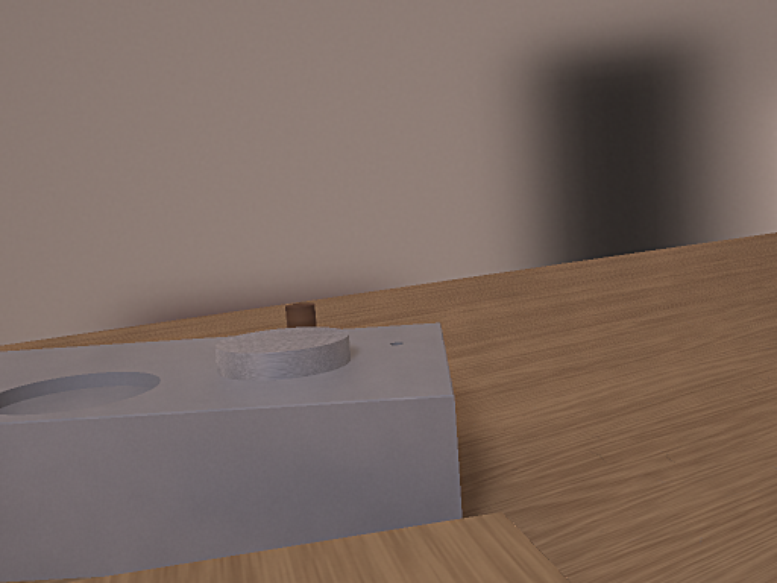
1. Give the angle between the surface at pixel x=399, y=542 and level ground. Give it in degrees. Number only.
0
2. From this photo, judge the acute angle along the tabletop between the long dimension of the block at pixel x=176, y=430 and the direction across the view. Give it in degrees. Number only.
2
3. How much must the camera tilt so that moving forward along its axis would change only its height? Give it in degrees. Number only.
83
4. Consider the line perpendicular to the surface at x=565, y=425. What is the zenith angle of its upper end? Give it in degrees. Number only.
0
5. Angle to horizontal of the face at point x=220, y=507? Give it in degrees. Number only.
90
